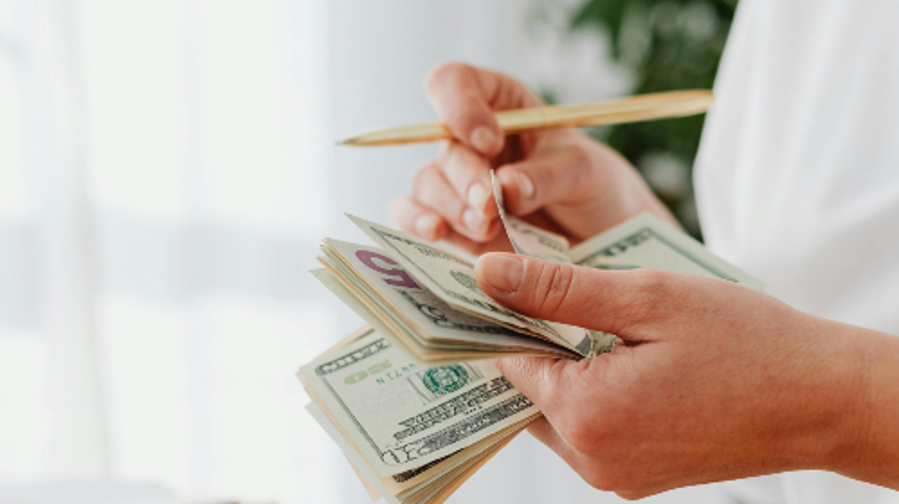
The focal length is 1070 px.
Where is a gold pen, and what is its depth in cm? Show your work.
Location: (555, 116)
Endpoints: (343, 141), (710, 98)
Span in the image = √((710 − 343)² + (141 − 98)²) = 370 px
Real span ≈ 15.9 cm
Depth = focal length × real span ÷ span in the image = 1070 × 15.9 ÷ 370 = 46.0 cm
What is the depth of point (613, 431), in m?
0.328
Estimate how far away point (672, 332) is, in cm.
32.4
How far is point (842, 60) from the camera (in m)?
0.604
